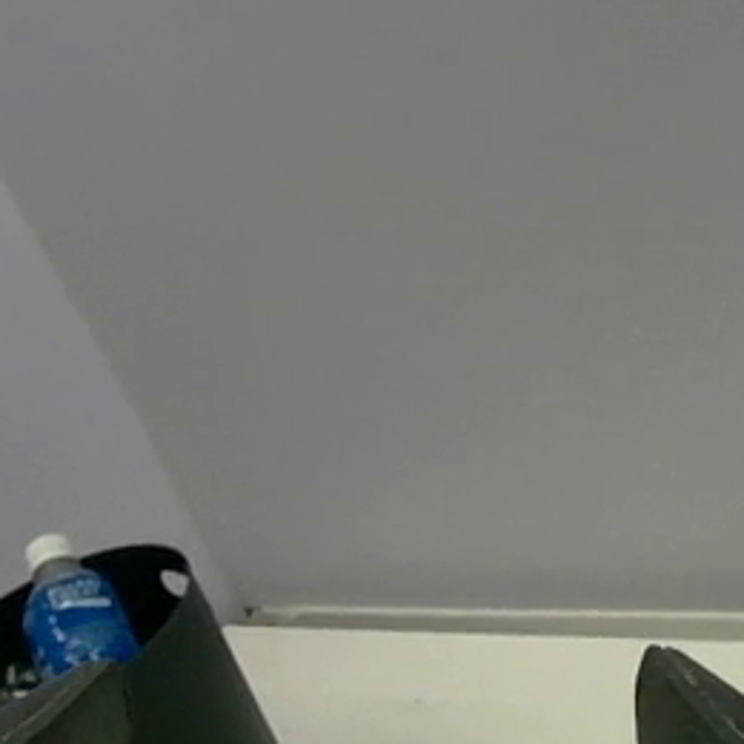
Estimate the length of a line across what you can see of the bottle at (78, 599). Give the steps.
Actual size: about 5.5 cm
Edges: (23, 618), (110, 589)
Apparent size = sqrt((110 - 23)^2 + (618 - 589)^2) = 92 px
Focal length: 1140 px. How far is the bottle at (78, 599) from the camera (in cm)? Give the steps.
Depth = focal length * actual size / apparent size = 1140 * 5.5 / 92 = 68.2 cm
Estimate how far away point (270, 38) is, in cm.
78.7
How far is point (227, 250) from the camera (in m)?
0.927
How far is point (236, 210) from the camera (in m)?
0.897
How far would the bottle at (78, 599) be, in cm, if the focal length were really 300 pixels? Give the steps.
Depth = focal length * actual size / apparent size = 300 * 5.5 / 92 = 17.9 cm
